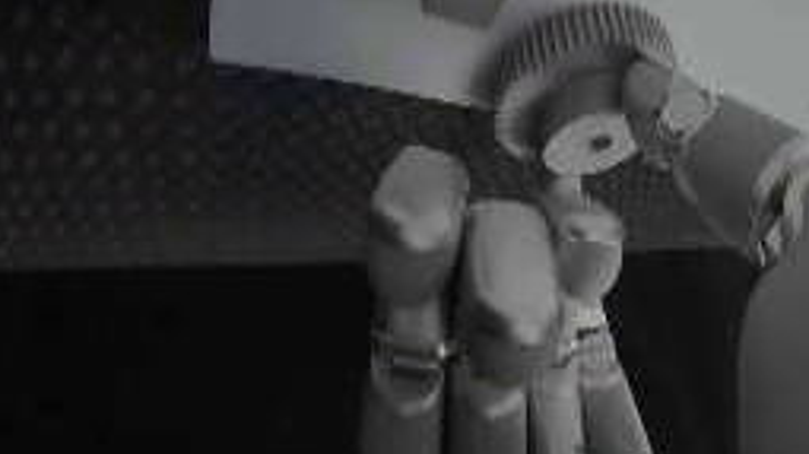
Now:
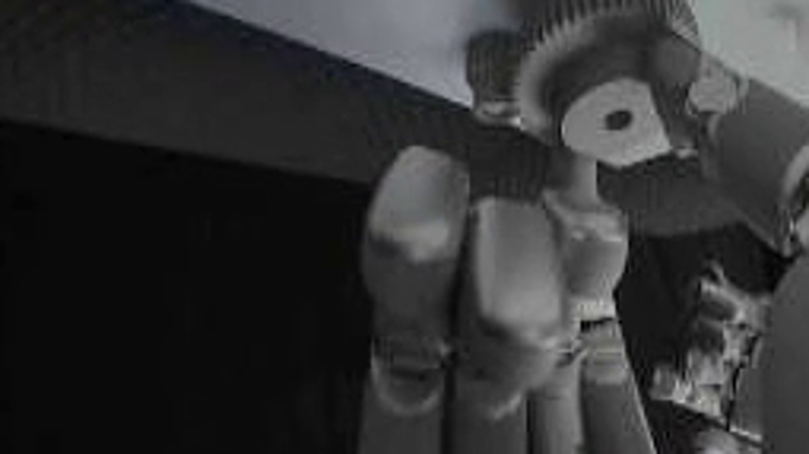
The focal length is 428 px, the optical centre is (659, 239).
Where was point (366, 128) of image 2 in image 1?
[641, 207]
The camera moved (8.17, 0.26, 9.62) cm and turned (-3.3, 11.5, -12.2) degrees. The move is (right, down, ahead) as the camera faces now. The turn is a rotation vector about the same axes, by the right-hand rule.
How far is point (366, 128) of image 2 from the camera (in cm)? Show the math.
In image 1: (641, 207)
Lens distortion: too large to triangulate
Depth by eye ≈ 17.8 cm
